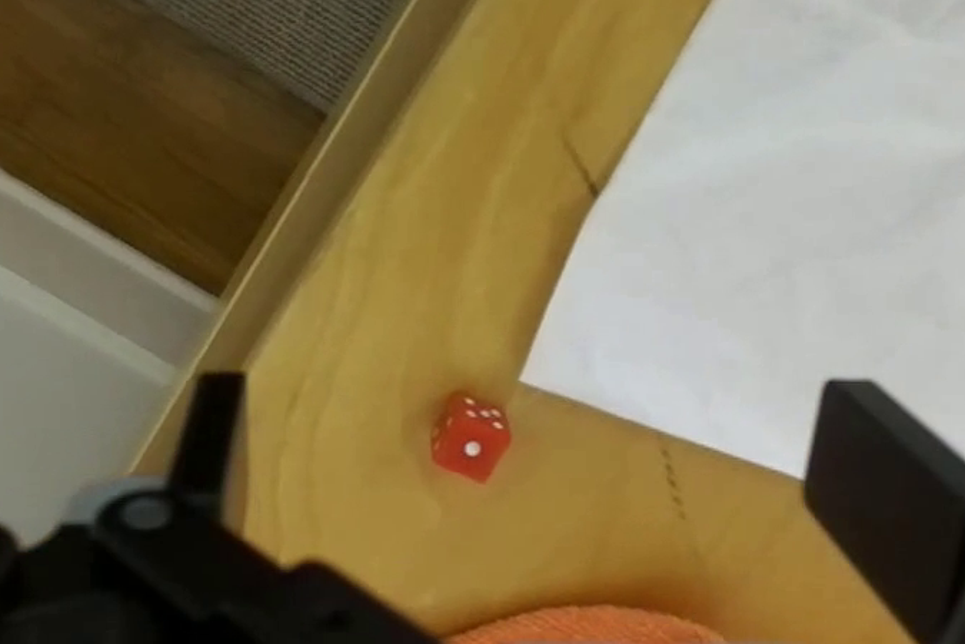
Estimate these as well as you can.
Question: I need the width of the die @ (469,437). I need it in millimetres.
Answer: 18 millimetres

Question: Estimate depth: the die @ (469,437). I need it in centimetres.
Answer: 26.0 centimetres

